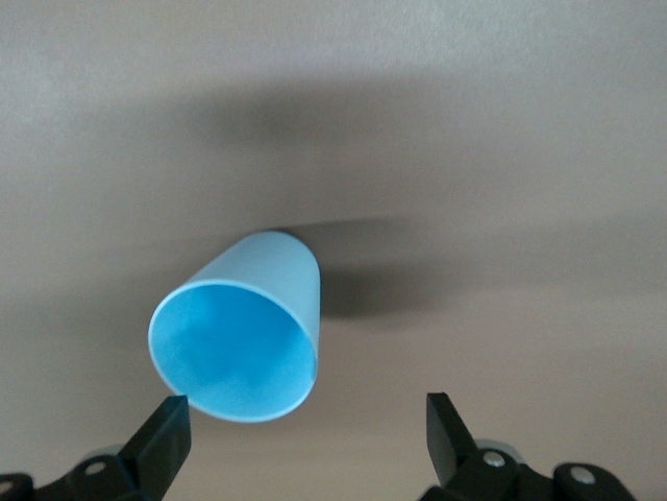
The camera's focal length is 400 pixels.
Please report the distance between the lens and point x=238, y=56. [centimeters] Leave out the unit.
20.3
From where this photo was taken, how far away is point x=47, y=223? [centimeters] Leave out the unit.
25.6
Quick one: depth of the cup? [centimeters] Leave out the unit.
23.0
